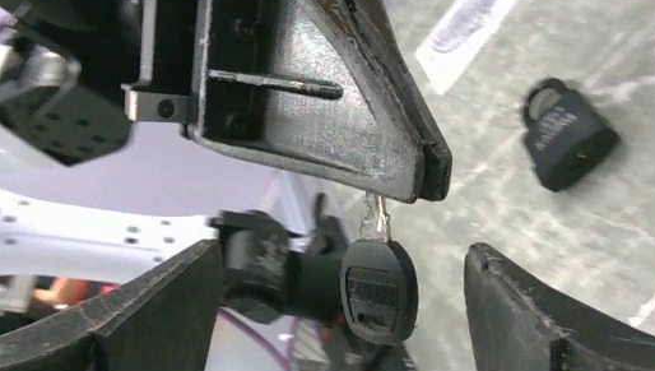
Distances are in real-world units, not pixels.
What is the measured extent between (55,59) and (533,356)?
263mm

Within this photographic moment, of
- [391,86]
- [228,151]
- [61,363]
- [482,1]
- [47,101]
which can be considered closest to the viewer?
[61,363]

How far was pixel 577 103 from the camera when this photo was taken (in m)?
0.353

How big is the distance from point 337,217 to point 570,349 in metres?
0.566

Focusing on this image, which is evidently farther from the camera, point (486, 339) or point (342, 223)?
point (342, 223)

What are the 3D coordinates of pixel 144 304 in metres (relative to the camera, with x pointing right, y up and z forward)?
(-0.032, -0.021, 0.101)

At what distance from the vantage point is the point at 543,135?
37.0cm

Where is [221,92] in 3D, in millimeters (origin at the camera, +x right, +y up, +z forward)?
(-32, 28, 171)

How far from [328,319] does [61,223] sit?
0.250 m

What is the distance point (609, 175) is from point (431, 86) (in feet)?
0.785

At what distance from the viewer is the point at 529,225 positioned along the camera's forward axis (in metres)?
0.389

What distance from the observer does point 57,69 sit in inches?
10.61

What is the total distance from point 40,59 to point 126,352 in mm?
237

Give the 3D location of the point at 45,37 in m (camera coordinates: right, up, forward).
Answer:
(-0.124, 0.065, 0.252)

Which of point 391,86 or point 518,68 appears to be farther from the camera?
point 518,68

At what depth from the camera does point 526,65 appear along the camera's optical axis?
44.2cm

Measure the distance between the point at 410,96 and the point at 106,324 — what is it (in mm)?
87

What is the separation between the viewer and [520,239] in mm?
392

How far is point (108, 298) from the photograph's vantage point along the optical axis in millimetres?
105

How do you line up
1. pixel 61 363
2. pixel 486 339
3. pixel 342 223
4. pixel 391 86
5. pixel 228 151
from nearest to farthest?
pixel 61 363
pixel 486 339
pixel 391 86
pixel 228 151
pixel 342 223

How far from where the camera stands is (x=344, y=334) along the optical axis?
0.528 metres

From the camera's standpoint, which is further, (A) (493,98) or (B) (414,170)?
(A) (493,98)

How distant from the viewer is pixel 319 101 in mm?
152
